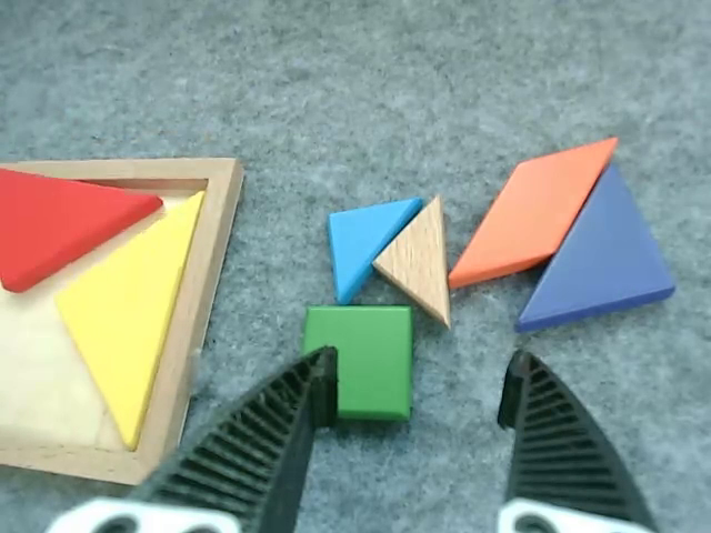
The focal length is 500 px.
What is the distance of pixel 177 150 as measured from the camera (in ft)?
0.706

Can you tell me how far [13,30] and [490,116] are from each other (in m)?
0.266

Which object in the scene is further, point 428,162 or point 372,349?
point 428,162

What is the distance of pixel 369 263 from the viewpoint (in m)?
0.168

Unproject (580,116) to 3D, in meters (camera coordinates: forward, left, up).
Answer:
(0.182, -0.077, 0.055)

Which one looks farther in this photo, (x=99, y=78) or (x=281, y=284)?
(x=99, y=78)

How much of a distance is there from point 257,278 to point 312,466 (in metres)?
0.069

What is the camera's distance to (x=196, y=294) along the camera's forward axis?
17.5 cm

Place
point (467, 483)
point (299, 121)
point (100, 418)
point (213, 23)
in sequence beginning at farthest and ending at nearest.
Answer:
point (213, 23) > point (299, 121) > point (100, 418) > point (467, 483)

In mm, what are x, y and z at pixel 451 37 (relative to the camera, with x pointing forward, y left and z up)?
(209, -34, 96)

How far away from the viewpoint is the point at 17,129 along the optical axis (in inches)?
9.48

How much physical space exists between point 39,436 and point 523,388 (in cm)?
15.9

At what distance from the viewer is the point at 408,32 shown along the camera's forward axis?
0.215 m

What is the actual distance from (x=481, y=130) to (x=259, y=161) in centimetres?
8.9

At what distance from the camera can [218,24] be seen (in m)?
0.242

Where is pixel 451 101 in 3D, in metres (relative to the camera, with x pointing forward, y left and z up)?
(0.196, -0.032, 0.065)

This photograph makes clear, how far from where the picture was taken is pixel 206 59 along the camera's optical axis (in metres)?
0.234

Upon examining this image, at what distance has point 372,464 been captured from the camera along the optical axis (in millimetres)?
150

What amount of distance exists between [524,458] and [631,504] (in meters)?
0.017

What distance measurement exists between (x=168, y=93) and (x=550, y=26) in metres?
0.168

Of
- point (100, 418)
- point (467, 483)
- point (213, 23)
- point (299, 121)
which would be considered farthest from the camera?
point (213, 23)

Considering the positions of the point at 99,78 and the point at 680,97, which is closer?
the point at 680,97

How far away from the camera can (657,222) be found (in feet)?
0.528
